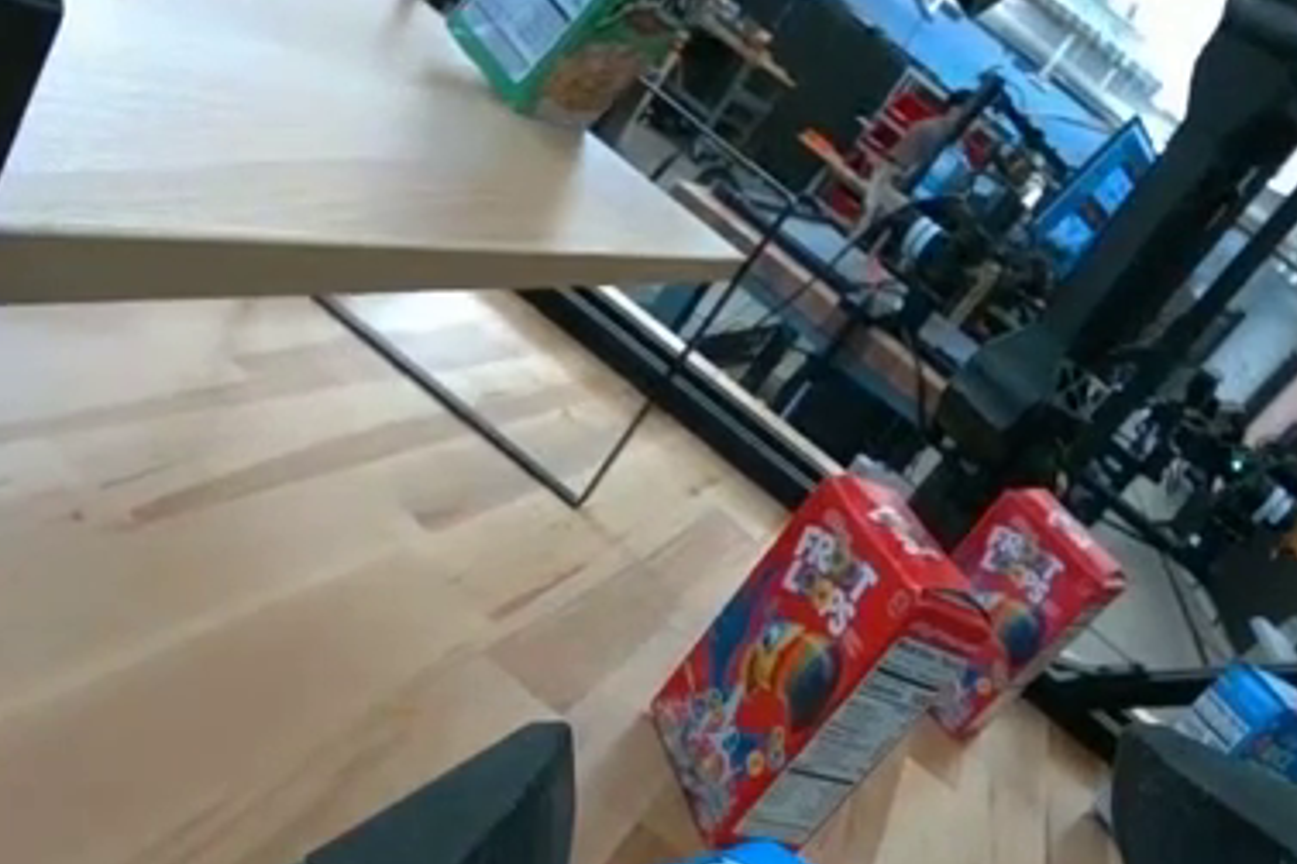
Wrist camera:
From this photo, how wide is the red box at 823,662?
That'd be about 3.2 in.
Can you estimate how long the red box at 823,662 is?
Roughly 5.0 in.
